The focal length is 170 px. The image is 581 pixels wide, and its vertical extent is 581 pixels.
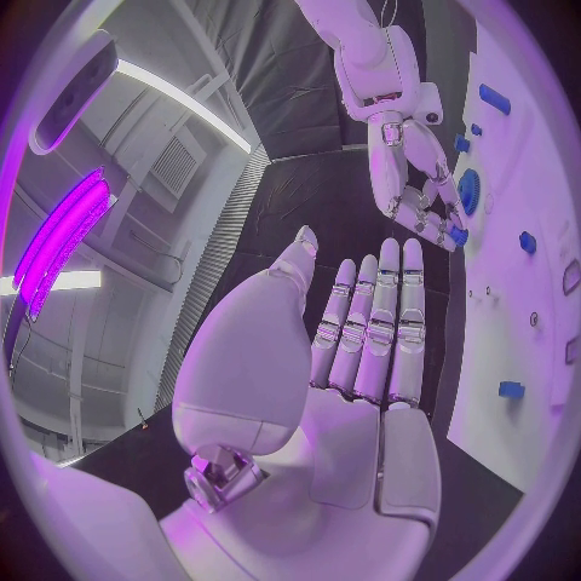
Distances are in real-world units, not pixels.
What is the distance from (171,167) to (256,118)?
1.334 meters

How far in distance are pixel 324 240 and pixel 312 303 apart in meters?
0.290

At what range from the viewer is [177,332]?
4.639 ft

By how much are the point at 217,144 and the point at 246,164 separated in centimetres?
81.4

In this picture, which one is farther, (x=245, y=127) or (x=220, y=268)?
(x=245, y=127)

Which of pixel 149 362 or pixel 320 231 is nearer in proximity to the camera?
pixel 320 231

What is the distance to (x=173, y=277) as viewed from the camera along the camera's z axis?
1638mm

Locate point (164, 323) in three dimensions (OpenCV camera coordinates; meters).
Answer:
(-1.480, 0.293, 1.541)

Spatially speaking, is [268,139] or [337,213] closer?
[337,213]

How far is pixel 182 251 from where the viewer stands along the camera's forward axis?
1716 mm

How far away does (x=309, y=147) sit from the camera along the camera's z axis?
111.2 cm

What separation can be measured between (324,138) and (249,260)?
3.037ft

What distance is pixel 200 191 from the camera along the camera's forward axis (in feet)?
6.116

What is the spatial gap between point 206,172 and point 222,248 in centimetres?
129.8

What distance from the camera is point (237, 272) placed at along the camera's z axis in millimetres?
1152

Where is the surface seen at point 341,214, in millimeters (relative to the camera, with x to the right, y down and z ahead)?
(275, -347, 863)

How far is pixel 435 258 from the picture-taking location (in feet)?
1.931

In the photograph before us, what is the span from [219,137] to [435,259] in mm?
2766

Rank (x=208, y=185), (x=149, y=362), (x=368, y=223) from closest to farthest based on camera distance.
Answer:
(x=368, y=223)
(x=149, y=362)
(x=208, y=185)

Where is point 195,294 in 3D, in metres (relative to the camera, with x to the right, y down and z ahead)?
(-0.936, 0.021, 1.422)

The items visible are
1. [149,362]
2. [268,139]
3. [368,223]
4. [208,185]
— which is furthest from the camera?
[208,185]

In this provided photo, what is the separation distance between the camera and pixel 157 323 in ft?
5.059

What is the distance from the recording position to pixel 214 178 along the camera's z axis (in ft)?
6.257
